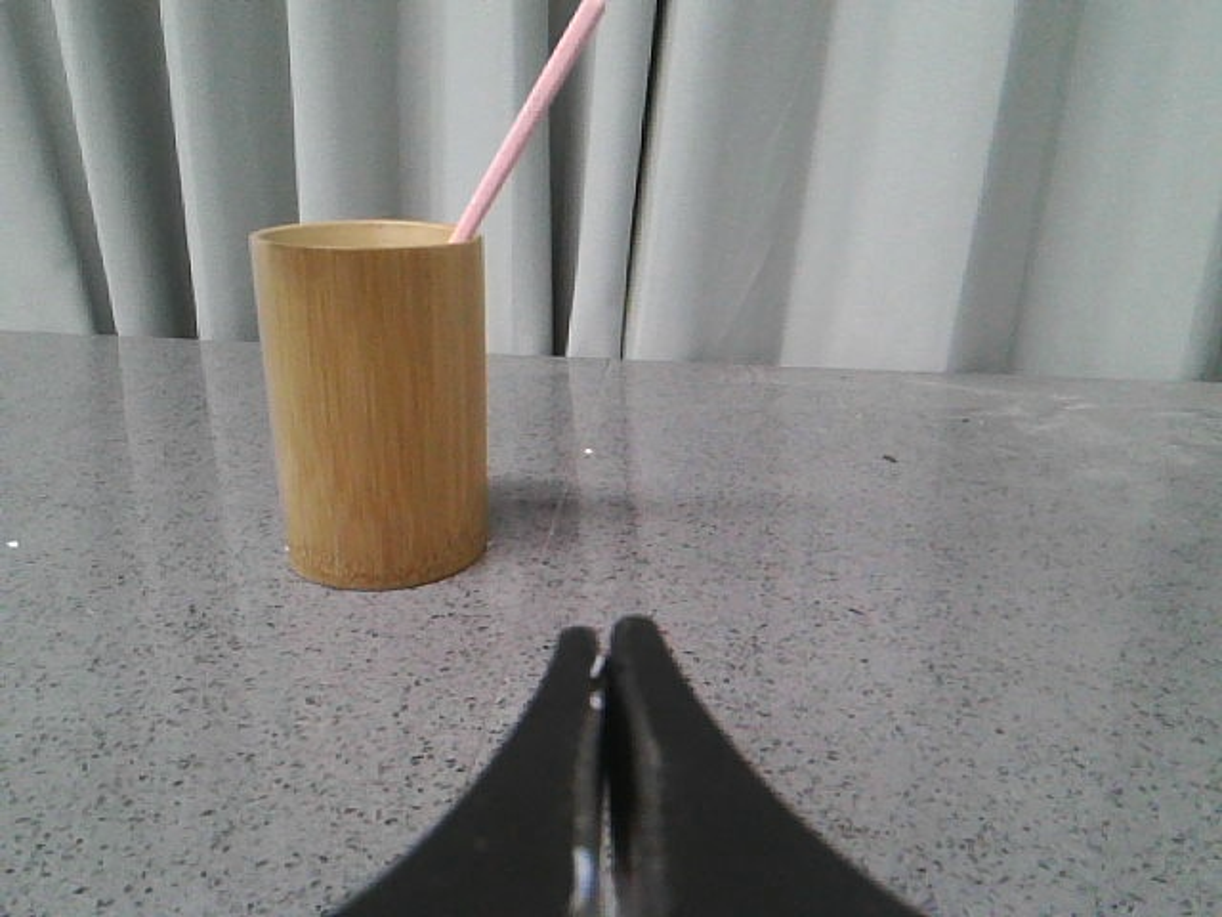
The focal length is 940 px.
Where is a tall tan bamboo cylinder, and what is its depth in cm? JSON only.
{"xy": [371, 304], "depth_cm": 31.6}
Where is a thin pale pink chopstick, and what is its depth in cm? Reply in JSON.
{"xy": [554, 77], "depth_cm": 32.4}
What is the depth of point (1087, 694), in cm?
30.1
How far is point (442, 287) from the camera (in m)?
0.33
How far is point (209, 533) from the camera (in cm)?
39.6
